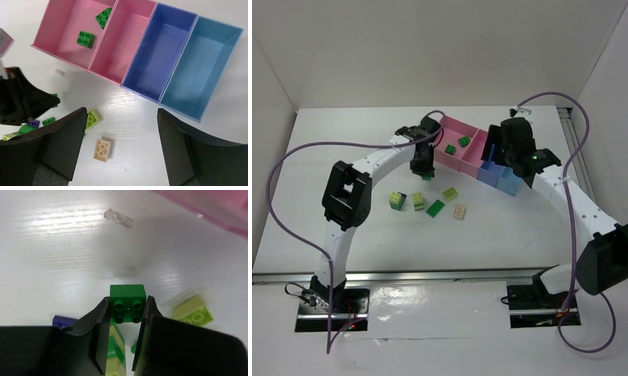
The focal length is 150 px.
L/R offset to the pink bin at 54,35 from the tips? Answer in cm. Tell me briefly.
Maybe 17.4 cm to the left.

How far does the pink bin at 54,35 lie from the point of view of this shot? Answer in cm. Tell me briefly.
Estimated at 36.7 cm.

